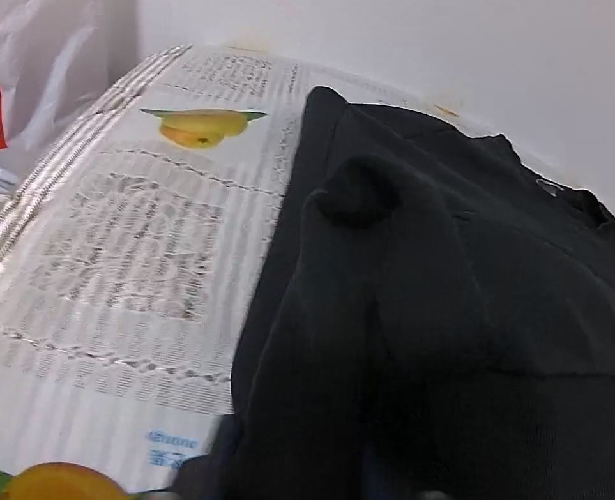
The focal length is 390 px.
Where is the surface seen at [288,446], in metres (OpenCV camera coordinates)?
(-0.005, 0.054, 0.099)

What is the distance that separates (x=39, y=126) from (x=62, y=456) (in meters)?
0.38

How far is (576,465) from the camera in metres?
0.13

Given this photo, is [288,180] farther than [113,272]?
Yes

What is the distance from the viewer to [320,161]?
0.727 ft

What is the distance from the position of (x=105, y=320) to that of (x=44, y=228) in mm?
64

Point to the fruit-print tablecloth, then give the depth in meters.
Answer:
[122,267], 0.149 meters

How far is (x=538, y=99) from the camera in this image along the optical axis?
43.1cm

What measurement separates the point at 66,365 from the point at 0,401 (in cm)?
2.8

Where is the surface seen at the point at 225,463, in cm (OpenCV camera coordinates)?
(-2.1, 5.3, 8.7)

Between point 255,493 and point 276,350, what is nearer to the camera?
point 255,493

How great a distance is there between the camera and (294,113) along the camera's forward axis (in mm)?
297

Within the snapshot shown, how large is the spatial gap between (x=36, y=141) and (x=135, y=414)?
0.37 m

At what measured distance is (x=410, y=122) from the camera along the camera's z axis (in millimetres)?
315

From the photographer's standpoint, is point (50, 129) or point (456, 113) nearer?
point (50, 129)

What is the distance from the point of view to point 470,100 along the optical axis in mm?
445

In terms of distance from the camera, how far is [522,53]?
392 mm

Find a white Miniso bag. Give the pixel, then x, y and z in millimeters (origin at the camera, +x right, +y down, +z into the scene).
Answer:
(14, 69), at (-281, -199, 279)

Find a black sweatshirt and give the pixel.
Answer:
(480,331)

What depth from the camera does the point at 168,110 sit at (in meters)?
0.25
